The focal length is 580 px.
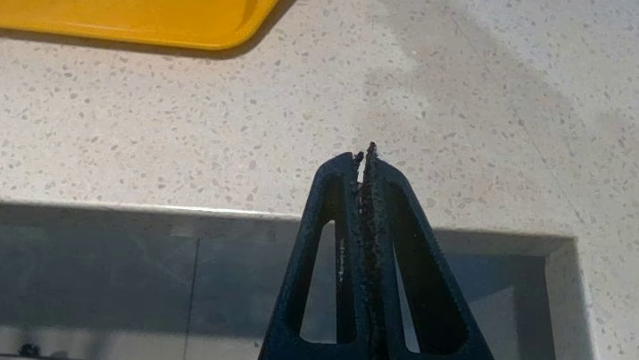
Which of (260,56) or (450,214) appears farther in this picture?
(260,56)

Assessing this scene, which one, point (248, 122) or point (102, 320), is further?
point (102, 320)

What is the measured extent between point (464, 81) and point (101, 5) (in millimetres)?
216

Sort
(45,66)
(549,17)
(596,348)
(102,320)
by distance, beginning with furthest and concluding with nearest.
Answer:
(102,320) > (549,17) > (45,66) > (596,348)

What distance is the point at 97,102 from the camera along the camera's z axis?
30.9 centimetres

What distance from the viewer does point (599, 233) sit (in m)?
0.303

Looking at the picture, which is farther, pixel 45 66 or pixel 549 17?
pixel 549 17

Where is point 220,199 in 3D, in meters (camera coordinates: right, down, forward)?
(-0.051, 0.010, 0.291)

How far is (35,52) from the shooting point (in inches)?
12.60

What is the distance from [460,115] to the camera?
323 millimetres

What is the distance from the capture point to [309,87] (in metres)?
0.322

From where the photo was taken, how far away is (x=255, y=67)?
0.325 metres

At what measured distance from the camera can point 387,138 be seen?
31.3cm

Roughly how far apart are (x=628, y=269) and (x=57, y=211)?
295 mm

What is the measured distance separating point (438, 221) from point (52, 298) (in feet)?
3.385

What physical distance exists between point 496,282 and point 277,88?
0.544 feet

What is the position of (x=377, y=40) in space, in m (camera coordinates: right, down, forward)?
(0.033, -0.081, 0.340)

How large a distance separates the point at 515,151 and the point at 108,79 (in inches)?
8.96

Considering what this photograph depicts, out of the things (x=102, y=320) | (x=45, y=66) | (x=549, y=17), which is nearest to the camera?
(x=45, y=66)

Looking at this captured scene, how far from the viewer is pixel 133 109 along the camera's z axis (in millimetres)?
309

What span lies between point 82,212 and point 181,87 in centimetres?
8.6

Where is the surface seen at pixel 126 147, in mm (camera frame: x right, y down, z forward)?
(-102, -17, 299)

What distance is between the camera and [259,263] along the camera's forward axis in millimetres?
1194
